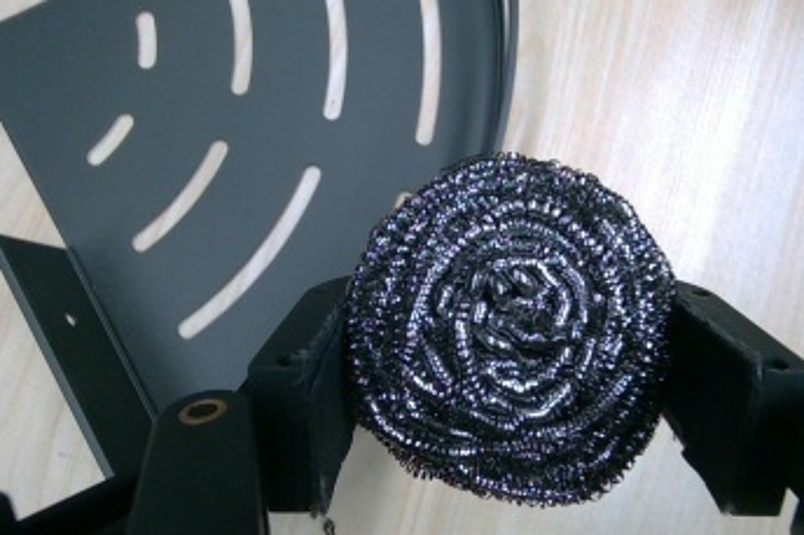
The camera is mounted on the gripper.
> Would the round steel scrubber make it through a 3.3 centimetres-wide passage?
No.
